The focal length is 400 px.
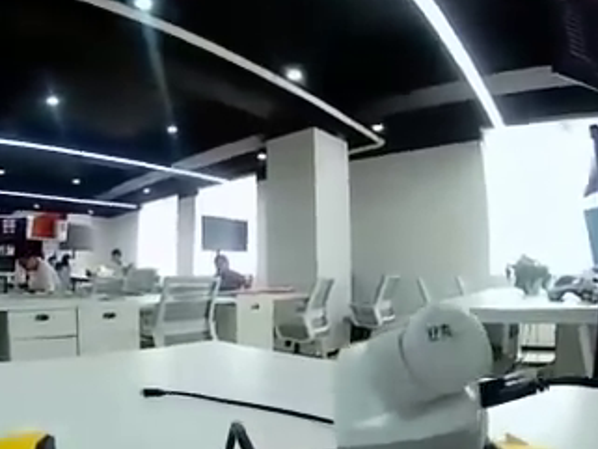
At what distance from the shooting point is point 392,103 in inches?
170.83

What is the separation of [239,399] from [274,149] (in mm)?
4399

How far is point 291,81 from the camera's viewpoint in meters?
3.574

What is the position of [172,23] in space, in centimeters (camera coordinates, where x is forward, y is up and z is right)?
(247.8, 147.8, -87.7)

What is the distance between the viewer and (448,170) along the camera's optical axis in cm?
494.3

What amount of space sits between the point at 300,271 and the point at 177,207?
2.951 m

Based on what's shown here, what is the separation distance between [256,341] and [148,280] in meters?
1.826

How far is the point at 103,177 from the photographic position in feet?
19.061

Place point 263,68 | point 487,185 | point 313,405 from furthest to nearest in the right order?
point 487,185, point 263,68, point 313,405

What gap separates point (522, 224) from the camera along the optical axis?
420.6cm

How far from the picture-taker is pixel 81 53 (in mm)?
2974

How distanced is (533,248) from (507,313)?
3.033m

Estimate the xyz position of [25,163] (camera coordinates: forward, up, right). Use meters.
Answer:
(4.838, 1.016, -4.087)

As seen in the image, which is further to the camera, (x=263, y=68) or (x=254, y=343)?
(x=263, y=68)

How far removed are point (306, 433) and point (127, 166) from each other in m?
5.968

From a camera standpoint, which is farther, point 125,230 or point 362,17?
point 125,230

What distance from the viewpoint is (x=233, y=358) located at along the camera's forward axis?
77.3cm

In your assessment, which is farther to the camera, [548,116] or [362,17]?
[548,116]

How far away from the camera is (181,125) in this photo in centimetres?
484.2

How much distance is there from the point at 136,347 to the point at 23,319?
2.411 ft

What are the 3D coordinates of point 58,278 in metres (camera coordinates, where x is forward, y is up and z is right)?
(3.564, -0.540, -2.527)

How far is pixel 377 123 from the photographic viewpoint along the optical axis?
4849 mm

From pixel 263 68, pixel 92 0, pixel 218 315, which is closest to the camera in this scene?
pixel 92 0
